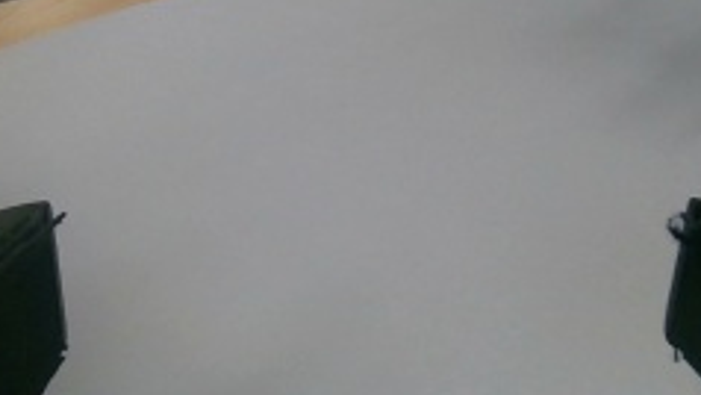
- Checking: how far is pixel (608,361) from my camera right now?
- About 10.0 in
- From this vantage point, how far off is pixel (128,134)?
- About 12.6 in
- 10 in: is pixel (472,110) farther than that from the camera? Return a boolean.
- True
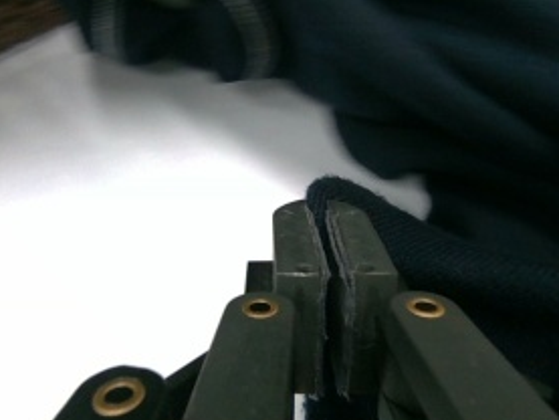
- Checking: how far is the sweater at (505,118) from my camera right now?
- About 6.4 in
- From this vantage point, how far off is pixel (178,239)?
- About 7.6 in
- 10 in: is pixel (51,307) farther than that from the camera? Return a boolean.
- False
